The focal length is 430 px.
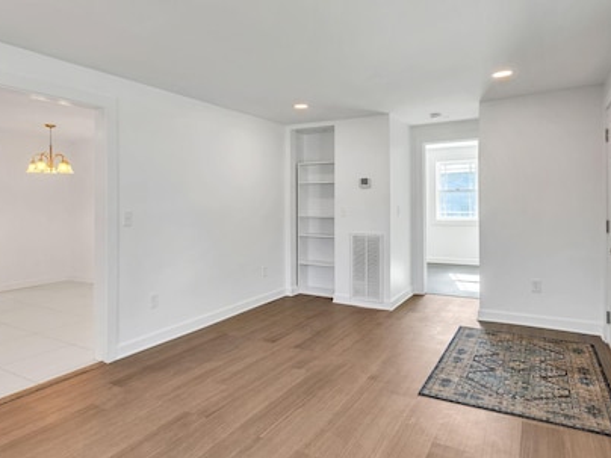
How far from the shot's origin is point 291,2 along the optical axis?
87.5 inches

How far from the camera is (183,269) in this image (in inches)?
169

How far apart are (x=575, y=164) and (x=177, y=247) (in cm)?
397

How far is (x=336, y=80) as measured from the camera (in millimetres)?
3759

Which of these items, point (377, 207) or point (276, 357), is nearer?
point (276, 357)

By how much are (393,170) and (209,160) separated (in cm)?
224

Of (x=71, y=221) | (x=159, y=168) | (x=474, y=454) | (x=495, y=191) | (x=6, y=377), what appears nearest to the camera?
(x=474, y=454)

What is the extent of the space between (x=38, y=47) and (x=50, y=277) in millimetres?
5219

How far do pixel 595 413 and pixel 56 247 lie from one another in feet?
23.9

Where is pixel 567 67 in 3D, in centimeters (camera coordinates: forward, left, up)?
(358, -208, 131)

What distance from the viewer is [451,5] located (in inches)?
92.2

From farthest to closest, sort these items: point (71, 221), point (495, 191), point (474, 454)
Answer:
point (71, 221) → point (495, 191) → point (474, 454)

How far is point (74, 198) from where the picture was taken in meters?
7.22

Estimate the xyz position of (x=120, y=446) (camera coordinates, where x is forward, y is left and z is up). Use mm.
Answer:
(2351, 1017, -1179)

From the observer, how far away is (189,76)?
11.5 feet

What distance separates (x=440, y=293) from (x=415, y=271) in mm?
481

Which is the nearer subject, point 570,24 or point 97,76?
point 570,24

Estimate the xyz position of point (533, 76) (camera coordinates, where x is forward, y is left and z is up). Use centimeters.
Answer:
(382, -193, 132)

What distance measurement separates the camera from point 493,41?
115 inches

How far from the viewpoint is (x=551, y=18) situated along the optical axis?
2.58m

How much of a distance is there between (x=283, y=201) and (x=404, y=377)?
10.4 feet

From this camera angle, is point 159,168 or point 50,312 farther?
point 50,312

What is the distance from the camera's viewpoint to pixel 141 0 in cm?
214
